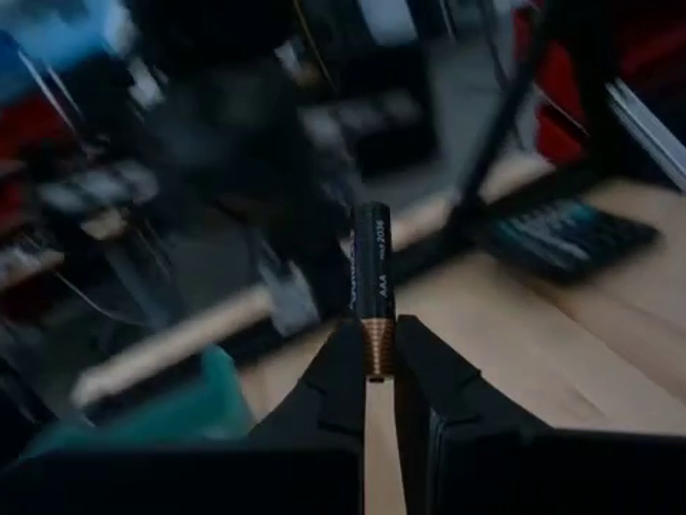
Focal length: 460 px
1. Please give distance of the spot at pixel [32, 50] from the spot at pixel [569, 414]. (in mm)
About 3696 millimeters.
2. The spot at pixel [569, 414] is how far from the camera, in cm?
32.6 centimeters, roughly.
